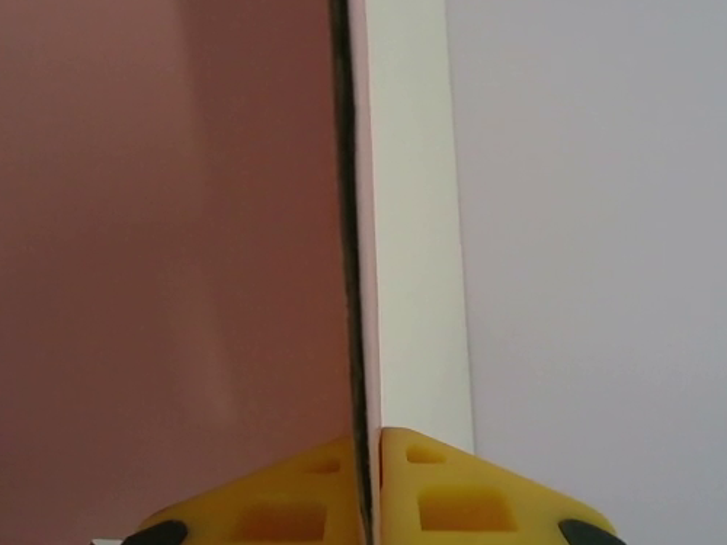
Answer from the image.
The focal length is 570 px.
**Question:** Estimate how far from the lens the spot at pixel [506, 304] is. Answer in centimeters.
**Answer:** Maybe 51.9 centimeters.

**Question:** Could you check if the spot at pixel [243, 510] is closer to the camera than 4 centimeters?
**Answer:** no

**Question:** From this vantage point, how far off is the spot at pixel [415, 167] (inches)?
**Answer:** I'd estimate 15.8 inches.

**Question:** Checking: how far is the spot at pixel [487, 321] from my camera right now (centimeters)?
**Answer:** Around 53.6 centimeters.

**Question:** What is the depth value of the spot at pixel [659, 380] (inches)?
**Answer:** The depth is 18.7 inches.

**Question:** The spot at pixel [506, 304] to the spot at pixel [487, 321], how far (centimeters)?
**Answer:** Around 2.8 centimeters, point to point.

